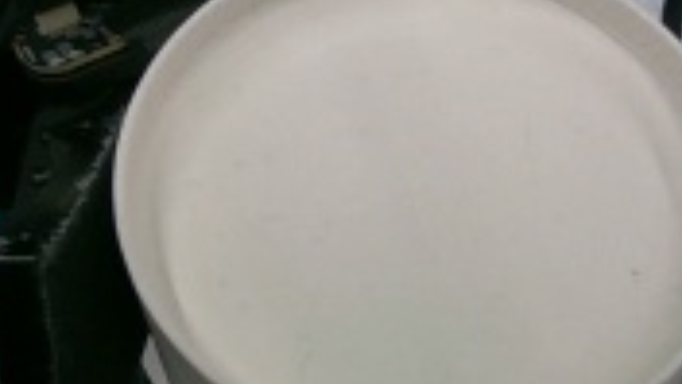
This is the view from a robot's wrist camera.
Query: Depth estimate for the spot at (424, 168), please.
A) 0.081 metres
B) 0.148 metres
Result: A
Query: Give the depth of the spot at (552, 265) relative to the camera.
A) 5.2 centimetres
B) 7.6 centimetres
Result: B
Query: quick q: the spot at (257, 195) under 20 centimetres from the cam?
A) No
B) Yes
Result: B
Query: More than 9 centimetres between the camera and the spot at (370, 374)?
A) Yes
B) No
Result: B
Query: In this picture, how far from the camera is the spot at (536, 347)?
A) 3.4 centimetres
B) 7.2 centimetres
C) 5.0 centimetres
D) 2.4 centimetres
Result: B
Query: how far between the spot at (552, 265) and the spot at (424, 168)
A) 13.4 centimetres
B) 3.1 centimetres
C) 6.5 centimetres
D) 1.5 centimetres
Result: D
